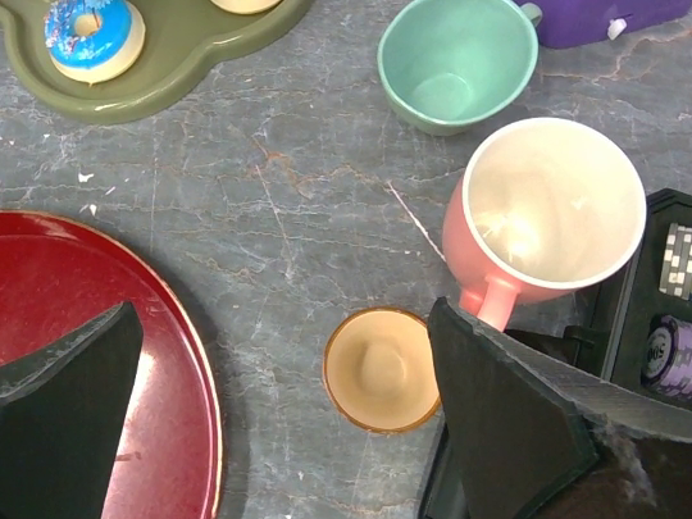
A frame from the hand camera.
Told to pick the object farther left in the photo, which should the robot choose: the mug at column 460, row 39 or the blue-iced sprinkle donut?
the blue-iced sprinkle donut
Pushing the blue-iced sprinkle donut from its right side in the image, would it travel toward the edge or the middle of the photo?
the edge
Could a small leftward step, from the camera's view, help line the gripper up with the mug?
no
